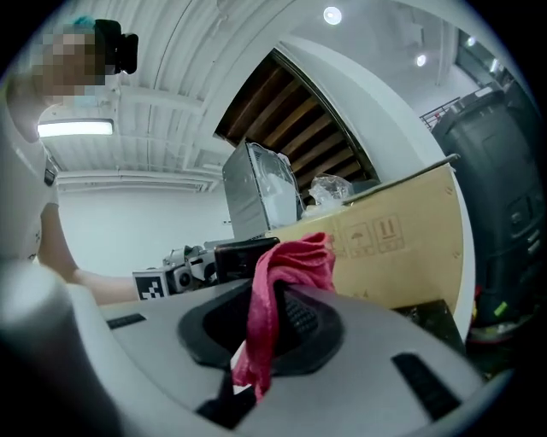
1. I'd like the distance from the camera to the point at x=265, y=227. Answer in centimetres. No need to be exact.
approx. 87 centimetres
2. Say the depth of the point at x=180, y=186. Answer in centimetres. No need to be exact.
approx. 218 centimetres
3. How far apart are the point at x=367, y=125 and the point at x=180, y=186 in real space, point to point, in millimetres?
approx. 2813 millimetres
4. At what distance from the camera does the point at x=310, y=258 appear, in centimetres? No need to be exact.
approx. 11 centimetres
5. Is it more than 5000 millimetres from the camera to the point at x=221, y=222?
no
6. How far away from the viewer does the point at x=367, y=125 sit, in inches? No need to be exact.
approx. 26 inches
